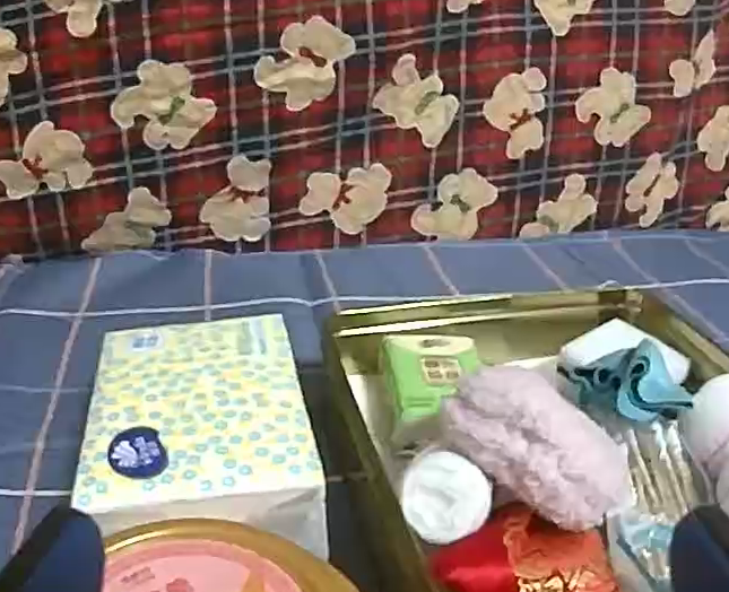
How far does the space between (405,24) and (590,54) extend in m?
0.172

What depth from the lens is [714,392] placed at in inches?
10.65

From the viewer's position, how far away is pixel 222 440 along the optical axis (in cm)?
24.9

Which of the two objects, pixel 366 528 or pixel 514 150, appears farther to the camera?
pixel 514 150

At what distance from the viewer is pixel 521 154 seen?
0.584 meters

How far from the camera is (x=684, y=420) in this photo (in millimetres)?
274

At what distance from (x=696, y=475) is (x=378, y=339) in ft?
0.564

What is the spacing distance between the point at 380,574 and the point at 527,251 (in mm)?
380

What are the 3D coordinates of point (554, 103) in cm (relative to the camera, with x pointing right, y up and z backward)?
(16.3, 16.8, -56.8)

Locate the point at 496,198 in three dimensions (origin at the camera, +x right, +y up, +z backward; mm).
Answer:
(116, 87, -599)

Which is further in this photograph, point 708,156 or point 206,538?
point 708,156

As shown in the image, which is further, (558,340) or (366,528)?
(558,340)

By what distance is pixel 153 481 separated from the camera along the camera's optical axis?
228 mm

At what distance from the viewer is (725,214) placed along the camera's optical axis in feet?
2.152

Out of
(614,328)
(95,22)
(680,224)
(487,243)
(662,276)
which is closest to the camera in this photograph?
(614,328)

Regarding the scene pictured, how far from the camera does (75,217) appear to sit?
50.7 centimetres

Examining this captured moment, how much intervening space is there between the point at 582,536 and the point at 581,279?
34.1 centimetres

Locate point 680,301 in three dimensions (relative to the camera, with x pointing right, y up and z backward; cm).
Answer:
(24.9, -0.3, -50.5)

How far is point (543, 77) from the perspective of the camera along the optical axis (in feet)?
1.825

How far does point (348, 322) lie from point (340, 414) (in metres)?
0.063

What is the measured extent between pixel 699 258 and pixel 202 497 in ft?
1.704

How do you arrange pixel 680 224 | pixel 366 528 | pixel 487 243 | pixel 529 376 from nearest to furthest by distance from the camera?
pixel 529 376 → pixel 366 528 → pixel 487 243 → pixel 680 224

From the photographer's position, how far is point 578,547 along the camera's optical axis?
0.216 meters
